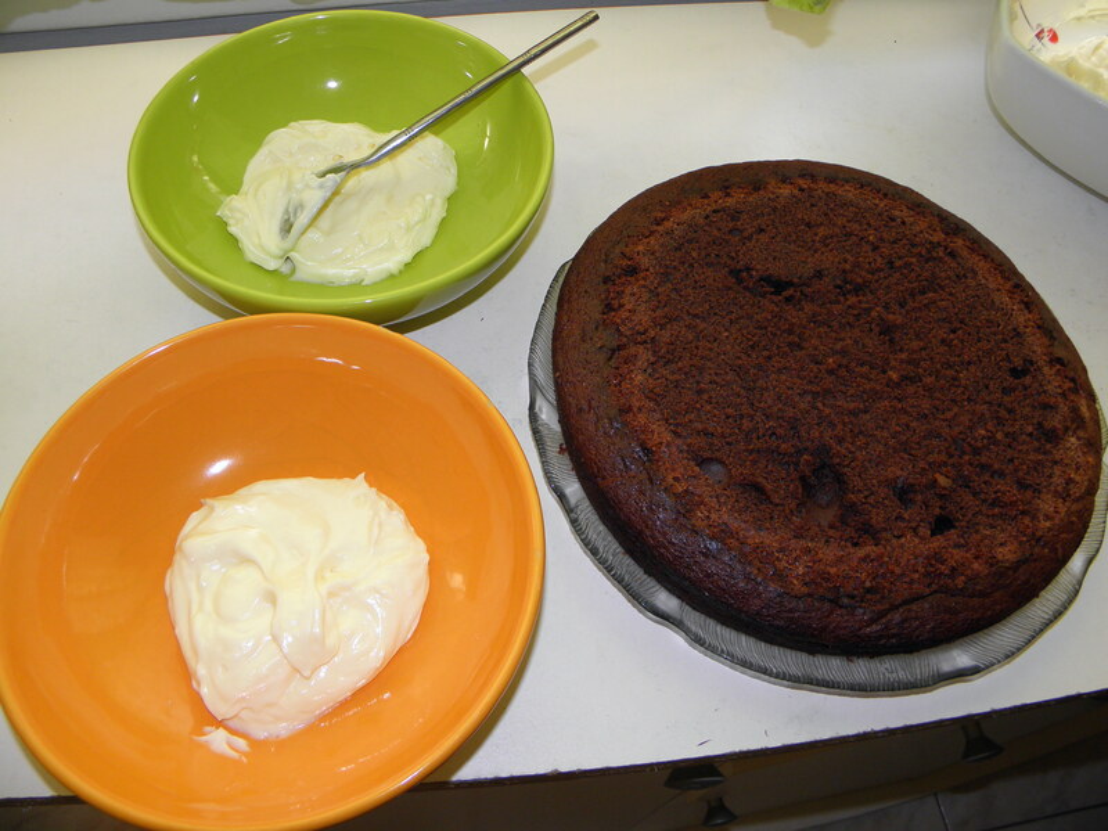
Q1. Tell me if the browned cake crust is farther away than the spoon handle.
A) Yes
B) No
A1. B)

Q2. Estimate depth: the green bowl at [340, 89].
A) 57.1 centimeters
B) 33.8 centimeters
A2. A)

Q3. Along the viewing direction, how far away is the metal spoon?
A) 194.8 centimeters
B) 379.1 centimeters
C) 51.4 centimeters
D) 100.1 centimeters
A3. C)

